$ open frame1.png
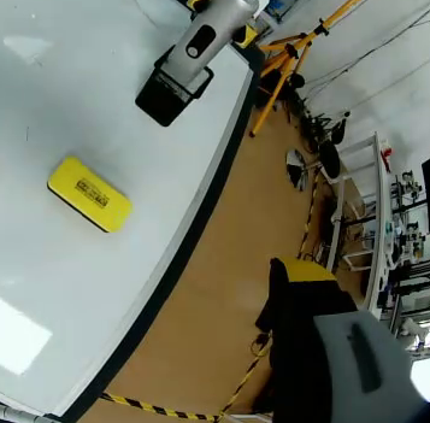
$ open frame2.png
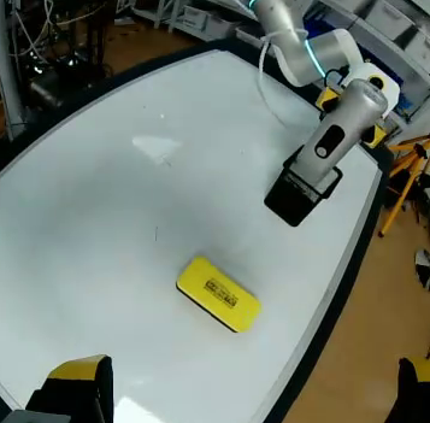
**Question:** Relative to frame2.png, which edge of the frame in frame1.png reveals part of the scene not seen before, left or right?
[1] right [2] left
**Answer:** 1

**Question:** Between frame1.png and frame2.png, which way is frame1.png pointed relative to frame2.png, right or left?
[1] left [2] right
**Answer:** 2

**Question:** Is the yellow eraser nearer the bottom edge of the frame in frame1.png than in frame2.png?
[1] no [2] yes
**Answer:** 1

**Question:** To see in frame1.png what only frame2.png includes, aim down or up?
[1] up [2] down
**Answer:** 1

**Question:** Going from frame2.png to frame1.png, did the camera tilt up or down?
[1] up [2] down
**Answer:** 2

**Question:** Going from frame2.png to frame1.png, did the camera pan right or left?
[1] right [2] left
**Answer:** 1

